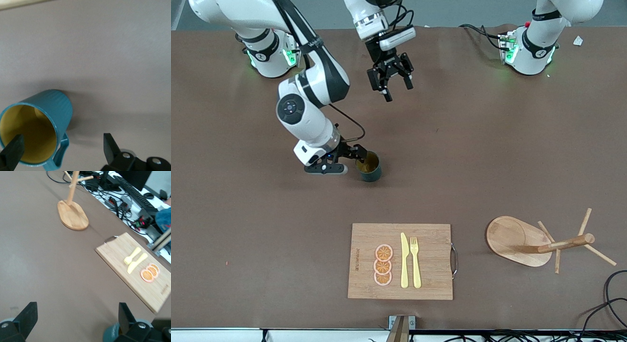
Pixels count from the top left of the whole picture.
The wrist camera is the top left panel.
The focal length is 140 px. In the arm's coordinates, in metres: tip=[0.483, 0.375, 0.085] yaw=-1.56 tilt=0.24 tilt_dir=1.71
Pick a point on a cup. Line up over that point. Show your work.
Cup: at (49, 110)
Going straight down, the gripper lands at: (63, 136)
Offset right in the picture ~ -0.016 m
Offset up in the picture ~ 0.032 m
Picture right, in the arm's axes = (cos(yaw), sin(yaw)) = (cos(-1.56), sin(-1.56)) = (0.011, -1.000)
Picture up, in the arm's axes = (-sin(yaw), cos(yaw)) = (1.000, 0.011)
Move = offset right * picture right + offset up * picture up = -0.016 * (0.011, -1.000) + 0.032 * (1.000, 0.011) = (0.032, 0.016) m
Target = tip + move = (0.483, 0.375) + (0.032, 0.016) = (0.515, 0.391) m
Distance to move = sqrt(0.032**2 + 0.016**2) = 0.036 m
Lined up before moving (within 0.02 m)? 0.036 >= 0.02, so no
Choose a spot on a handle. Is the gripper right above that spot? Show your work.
Handle: at (61, 152)
Going straight down, the gripper lands at: (63, 136)
Offset right in the picture ~ -0.016 m
Offset up in the picture ~ -0.050 m
Picture right, in the arm's axes = (cos(yaw), sin(yaw)) = (cos(-1.56), sin(-1.56)) = (0.011, -1.000)
Picture up, in the arm's axes = (-sin(yaw), cos(yaw)) = (1.000, 0.011)
Move = offset right * picture right + offset up * picture up = -0.016 * (0.011, -1.000) + (-0.050) * (1.000, 0.011) = (-0.050, 0.015) m
Target = tip + move = (0.483, 0.375) + (-0.050, 0.015) = (0.433, 0.390) m
Distance to move = sqrt((-0.050)**2 + 0.015**2) = 0.052 m
Lined up (within 0.02 m)? 0.052 >= 0.02, so no
